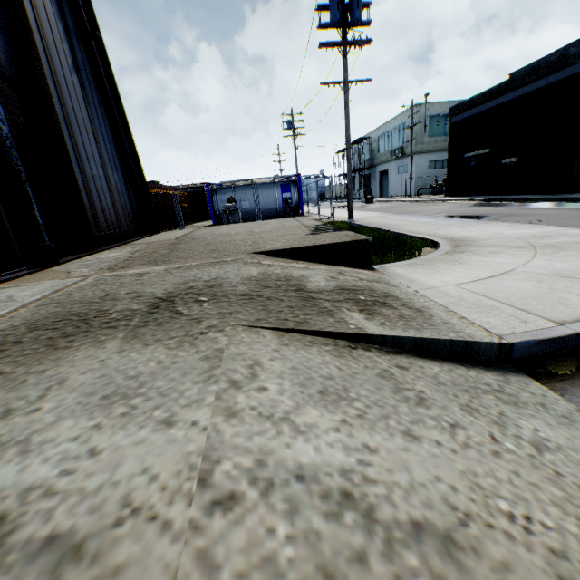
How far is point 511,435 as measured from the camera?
4.76 feet

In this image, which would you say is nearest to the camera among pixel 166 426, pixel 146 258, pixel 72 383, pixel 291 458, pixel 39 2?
pixel 291 458

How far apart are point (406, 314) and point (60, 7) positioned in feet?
37.5

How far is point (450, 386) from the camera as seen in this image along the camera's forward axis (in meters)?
1.82

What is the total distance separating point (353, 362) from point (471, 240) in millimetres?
6028

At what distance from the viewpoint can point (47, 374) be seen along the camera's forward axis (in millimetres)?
1606

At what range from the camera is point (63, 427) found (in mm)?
1178

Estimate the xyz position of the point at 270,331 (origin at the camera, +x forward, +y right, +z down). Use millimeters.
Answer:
(2051, -138, 292)

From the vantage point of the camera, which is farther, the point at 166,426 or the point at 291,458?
the point at 166,426

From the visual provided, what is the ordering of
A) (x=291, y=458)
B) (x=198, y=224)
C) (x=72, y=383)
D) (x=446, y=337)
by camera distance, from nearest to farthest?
1. (x=291, y=458)
2. (x=72, y=383)
3. (x=446, y=337)
4. (x=198, y=224)

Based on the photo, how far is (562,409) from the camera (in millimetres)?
1836

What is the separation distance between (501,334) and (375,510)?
222 cm

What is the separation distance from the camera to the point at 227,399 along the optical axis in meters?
1.27

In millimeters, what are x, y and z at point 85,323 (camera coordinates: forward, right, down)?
(2354, -1658, 268)

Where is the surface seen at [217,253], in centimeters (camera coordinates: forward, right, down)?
(516, -128, -65)

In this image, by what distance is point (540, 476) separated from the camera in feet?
3.98

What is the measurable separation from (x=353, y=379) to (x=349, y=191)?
14000 millimetres

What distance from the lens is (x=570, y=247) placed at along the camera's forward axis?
497 centimetres

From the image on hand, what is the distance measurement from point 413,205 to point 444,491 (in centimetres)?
2518

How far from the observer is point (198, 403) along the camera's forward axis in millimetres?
1232

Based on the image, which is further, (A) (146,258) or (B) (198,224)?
(B) (198,224)

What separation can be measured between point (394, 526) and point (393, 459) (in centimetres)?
28

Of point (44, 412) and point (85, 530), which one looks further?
point (44, 412)
